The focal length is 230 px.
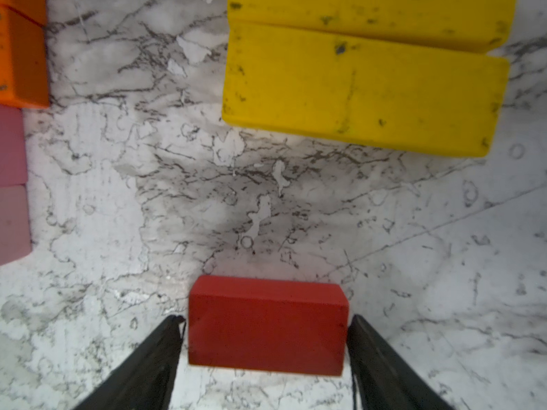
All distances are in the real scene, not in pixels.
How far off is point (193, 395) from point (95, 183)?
0.333 feet

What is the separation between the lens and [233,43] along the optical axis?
0.247ft

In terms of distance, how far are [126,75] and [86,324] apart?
0.349 ft

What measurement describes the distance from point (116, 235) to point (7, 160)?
4.9 cm

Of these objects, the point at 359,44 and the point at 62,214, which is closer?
the point at 359,44

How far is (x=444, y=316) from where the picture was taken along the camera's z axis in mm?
104

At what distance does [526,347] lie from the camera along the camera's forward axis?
0.105 metres

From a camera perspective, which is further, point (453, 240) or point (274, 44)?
point (453, 240)

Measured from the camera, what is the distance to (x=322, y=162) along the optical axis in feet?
0.314

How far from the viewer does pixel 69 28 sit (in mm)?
90

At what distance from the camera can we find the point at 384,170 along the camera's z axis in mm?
96

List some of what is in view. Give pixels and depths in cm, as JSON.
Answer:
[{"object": "red bar", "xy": [267, 343], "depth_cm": 9.0}]

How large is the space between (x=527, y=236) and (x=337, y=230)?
7.7 cm

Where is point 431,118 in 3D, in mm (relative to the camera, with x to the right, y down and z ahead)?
(52, -27, 78)

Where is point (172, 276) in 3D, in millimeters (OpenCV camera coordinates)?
(-46, 30, 103)

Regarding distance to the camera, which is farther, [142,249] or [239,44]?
[142,249]

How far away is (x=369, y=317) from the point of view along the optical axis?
0.343 ft

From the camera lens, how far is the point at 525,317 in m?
0.104
